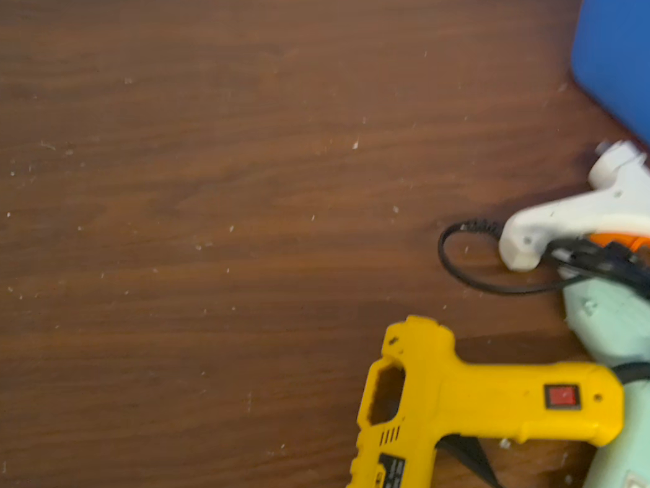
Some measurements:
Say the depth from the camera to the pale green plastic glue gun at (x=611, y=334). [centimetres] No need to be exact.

Approximately 17 cm.

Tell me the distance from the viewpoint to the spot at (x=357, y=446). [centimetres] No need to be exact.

Approximately 20 cm.

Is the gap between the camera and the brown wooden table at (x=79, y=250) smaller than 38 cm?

Yes.

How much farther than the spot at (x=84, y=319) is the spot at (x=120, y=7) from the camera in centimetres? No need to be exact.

Approximately 12 cm.

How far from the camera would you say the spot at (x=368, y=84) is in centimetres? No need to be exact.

Approximately 31 cm.

